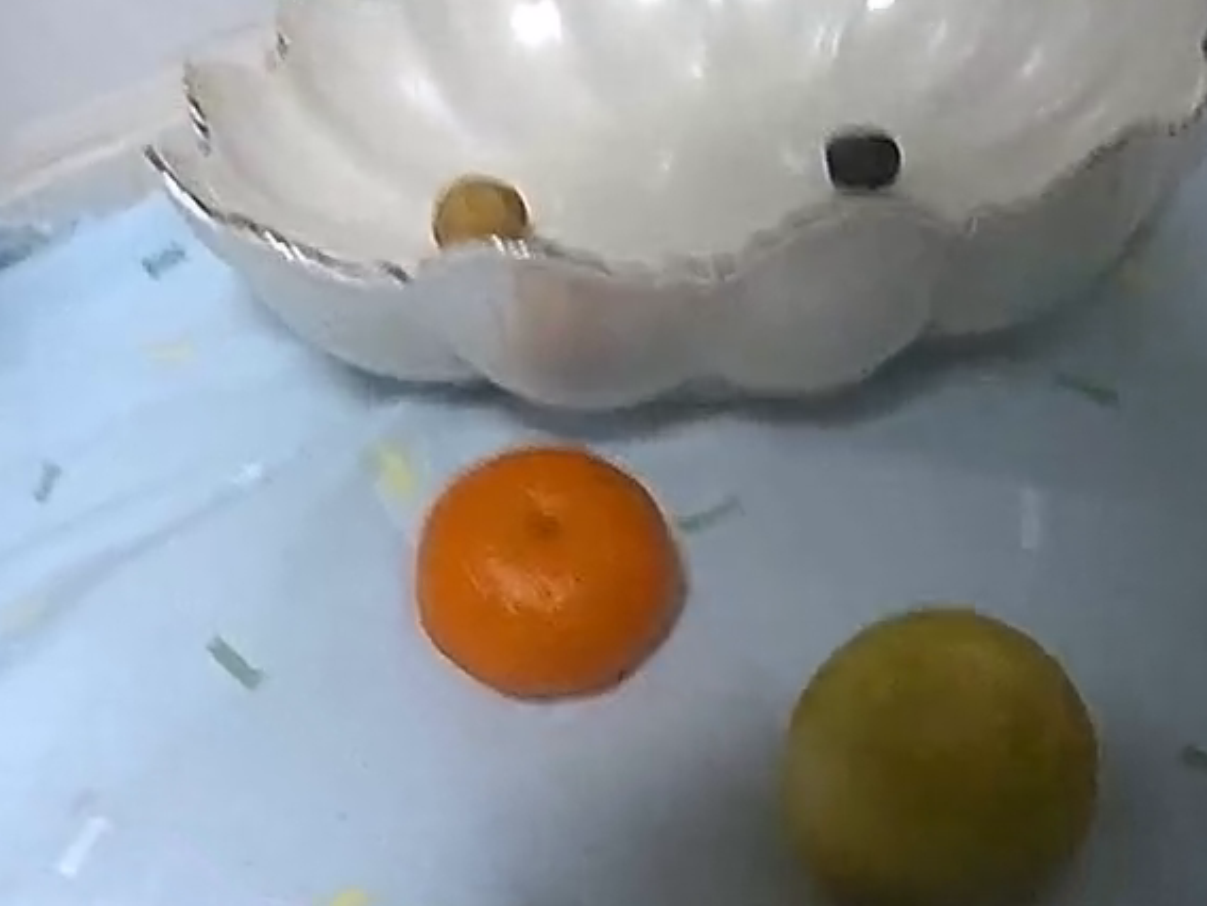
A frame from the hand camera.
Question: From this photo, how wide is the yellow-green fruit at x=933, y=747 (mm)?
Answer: I'd say 45 millimetres.

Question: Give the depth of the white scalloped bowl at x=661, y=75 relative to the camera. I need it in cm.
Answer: Estimated at 41.8 centimetres.

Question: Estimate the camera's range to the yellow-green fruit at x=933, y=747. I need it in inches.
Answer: Around 6.9 inches.

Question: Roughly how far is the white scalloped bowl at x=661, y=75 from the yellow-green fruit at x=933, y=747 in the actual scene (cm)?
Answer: Just about 31.7 centimetres.

